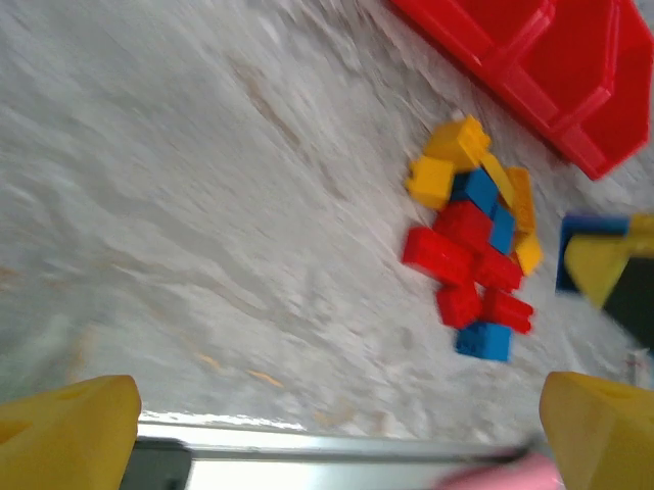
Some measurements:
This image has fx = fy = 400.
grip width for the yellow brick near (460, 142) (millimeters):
47
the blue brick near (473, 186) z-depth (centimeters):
33.9
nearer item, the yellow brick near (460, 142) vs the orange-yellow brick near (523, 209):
yellow brick
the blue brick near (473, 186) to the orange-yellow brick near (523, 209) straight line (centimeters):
9.4
